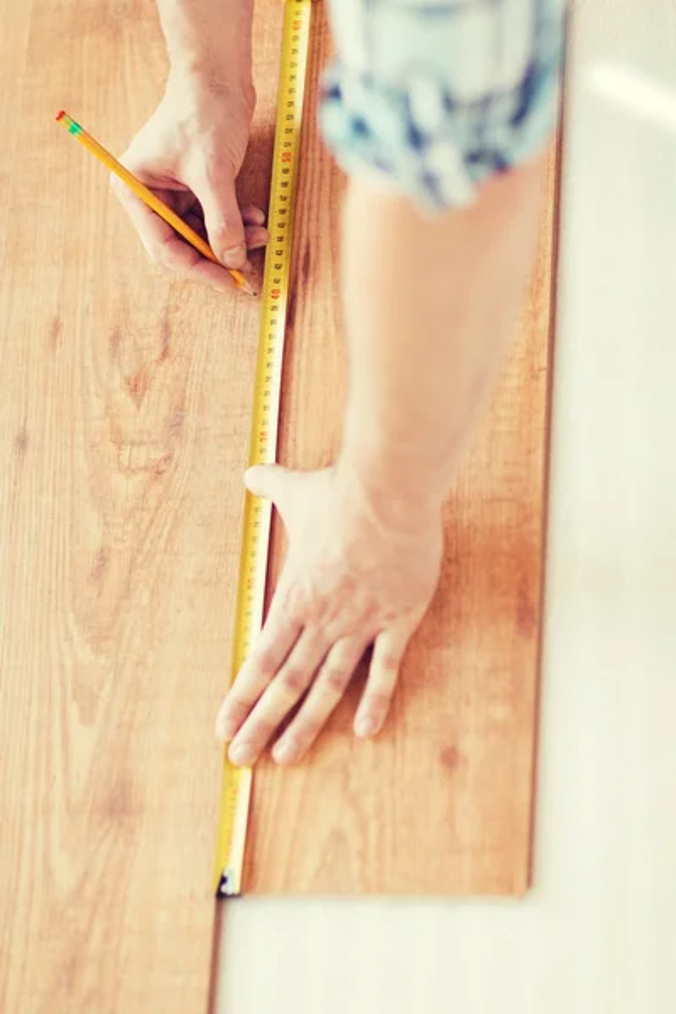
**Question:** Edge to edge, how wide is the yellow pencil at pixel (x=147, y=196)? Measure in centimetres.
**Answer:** 0.8

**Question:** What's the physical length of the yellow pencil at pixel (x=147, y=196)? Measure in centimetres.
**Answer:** 17.8

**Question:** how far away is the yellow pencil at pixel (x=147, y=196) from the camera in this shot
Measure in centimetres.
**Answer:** 112.9

